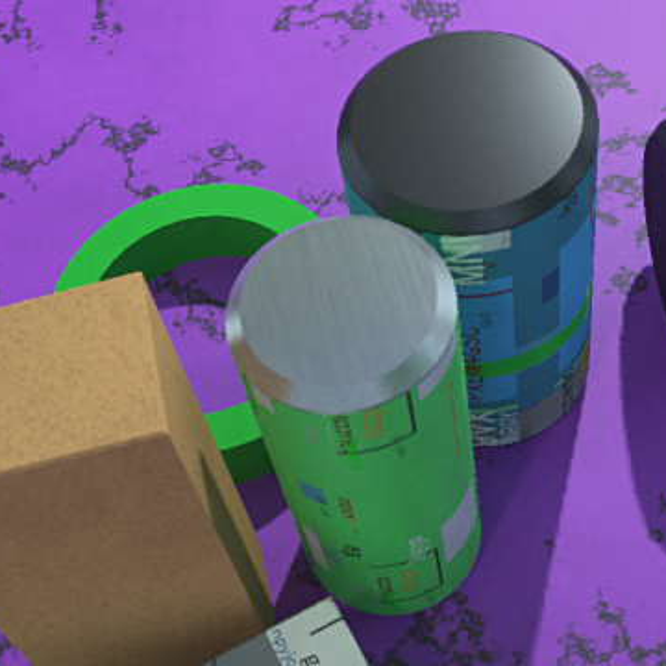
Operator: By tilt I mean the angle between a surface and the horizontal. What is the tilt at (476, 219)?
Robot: 43°
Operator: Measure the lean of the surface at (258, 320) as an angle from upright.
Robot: 90°
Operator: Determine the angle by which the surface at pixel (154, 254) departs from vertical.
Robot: 0°
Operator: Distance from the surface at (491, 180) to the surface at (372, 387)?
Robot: 0.069 m
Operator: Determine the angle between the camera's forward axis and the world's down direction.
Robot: 32°
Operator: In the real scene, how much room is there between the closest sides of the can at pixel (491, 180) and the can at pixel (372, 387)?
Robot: 0.008 m
